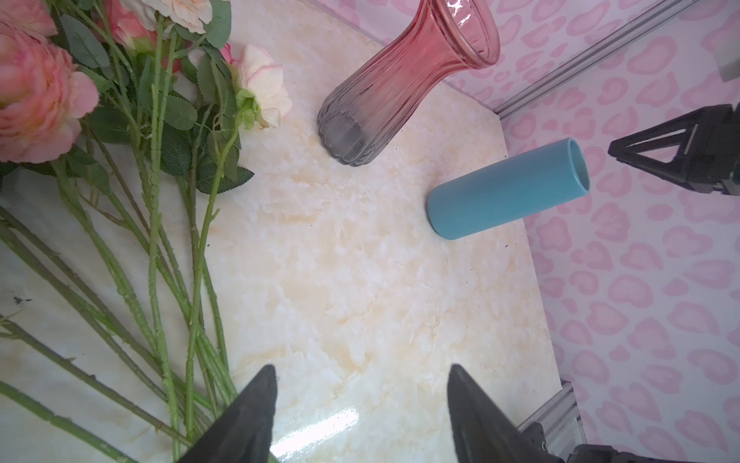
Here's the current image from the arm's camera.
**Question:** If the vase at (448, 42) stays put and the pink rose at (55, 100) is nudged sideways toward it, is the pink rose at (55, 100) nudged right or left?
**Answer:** right

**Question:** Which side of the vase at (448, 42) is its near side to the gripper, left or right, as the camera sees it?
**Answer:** left

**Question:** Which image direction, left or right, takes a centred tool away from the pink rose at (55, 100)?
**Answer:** right

